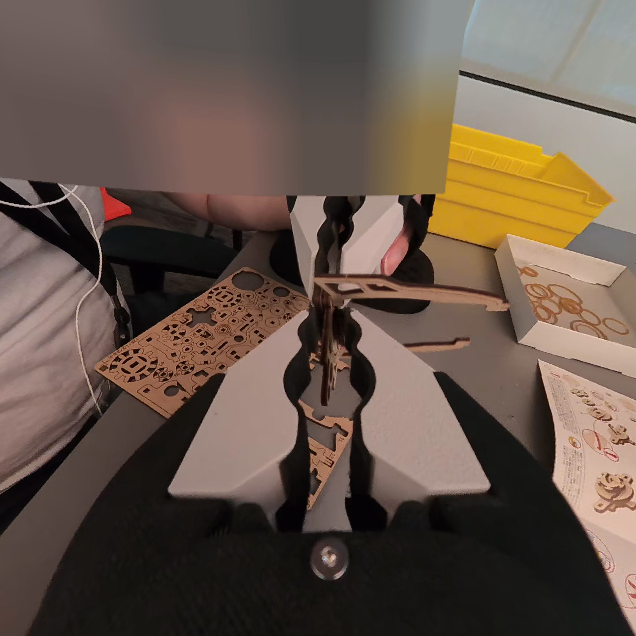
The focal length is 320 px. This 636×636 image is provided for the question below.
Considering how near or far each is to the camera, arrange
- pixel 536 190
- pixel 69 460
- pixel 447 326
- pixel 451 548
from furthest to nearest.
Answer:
pixel 536 190 → pixel 447 326 → pixel 69 460 → pixel 451 548

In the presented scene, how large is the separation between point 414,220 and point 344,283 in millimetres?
95

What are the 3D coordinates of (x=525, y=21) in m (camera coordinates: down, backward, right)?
(-1.873, -2.070, 1.330)

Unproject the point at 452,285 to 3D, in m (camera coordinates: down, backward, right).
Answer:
(-0.038, -0.379, 0.165)

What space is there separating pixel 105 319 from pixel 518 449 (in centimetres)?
36.0

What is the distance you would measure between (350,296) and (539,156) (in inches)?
23.62

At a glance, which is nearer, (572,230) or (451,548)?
(451,548)

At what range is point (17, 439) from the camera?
0.256 meters

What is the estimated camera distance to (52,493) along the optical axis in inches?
6.87

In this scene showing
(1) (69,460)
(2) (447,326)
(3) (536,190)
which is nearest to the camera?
(1) (69,460)

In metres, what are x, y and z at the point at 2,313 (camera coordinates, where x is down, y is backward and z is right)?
(-0.001, -0.241, -0.223)

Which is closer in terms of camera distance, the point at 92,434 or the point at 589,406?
the point at 92,434

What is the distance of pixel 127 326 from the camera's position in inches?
13.23

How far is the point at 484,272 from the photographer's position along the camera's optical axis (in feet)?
1.350

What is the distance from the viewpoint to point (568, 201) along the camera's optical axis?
0.390 meters

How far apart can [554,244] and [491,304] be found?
0.412 m

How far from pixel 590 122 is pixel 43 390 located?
10.570 ft

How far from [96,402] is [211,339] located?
0.146m

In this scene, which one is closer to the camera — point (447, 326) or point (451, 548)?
point (451, 548)

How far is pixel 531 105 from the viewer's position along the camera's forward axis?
224.1 cm

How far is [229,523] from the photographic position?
6.1cm

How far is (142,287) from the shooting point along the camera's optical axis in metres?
0.573

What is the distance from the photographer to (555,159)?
1.732 feet
